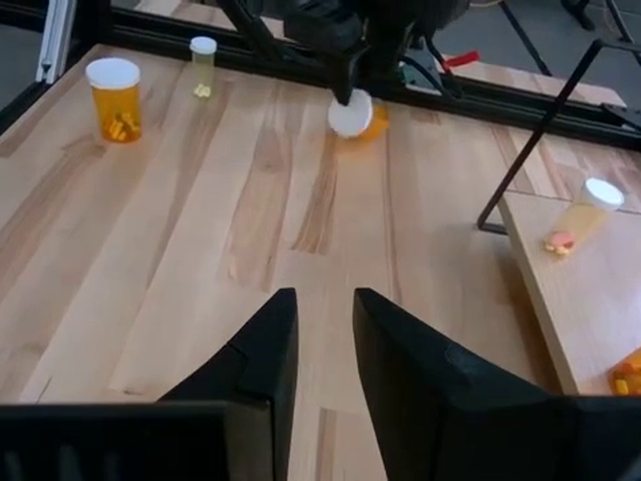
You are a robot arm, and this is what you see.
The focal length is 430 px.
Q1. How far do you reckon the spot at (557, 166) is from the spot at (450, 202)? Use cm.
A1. 18.4 cm

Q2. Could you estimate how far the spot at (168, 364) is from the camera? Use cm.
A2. 27.3 cm

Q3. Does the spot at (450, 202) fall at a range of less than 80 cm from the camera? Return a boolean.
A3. True

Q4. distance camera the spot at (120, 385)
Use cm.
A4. 25.7 cm

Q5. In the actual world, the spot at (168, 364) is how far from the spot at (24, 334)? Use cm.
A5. 9.4 cm

